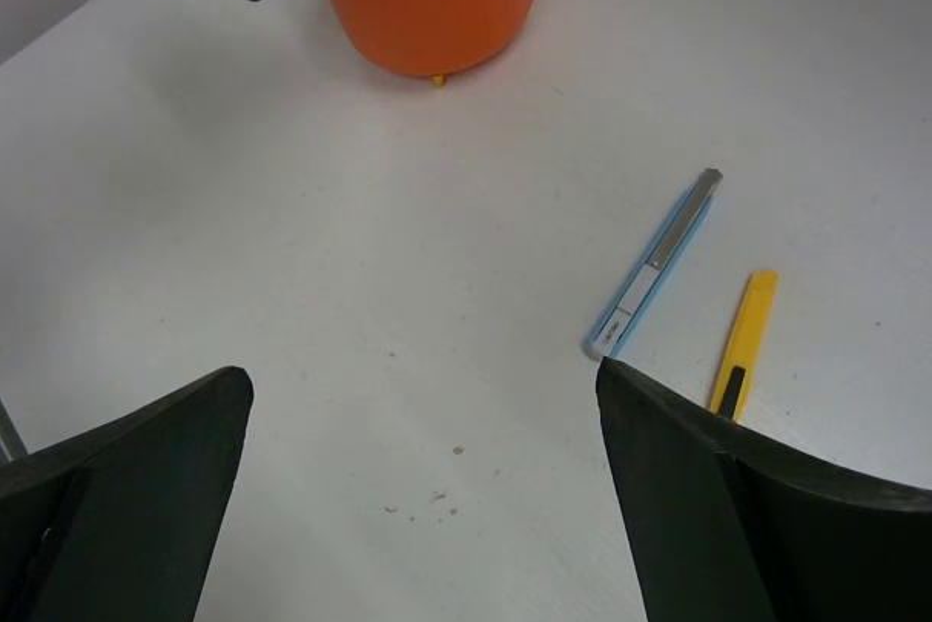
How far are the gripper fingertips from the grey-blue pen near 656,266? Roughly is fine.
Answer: 243 mm
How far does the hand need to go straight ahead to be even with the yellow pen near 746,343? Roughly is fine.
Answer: 111 mm
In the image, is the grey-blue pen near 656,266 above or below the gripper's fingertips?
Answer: above
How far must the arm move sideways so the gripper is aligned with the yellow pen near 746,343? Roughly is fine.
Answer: right 171 mm
